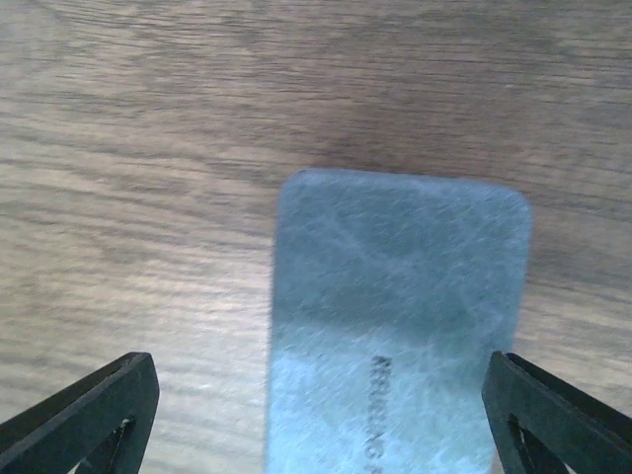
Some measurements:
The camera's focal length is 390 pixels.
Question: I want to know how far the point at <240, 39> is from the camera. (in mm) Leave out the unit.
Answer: 132

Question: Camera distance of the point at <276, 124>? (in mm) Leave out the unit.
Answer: 134

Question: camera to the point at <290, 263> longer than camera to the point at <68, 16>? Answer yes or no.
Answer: No

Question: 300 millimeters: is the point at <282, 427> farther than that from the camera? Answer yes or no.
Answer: No

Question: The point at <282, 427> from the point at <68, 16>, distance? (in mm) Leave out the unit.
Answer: 163

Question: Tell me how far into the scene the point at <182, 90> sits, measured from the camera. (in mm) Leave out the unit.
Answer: 139

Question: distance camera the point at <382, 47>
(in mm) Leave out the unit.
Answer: 124

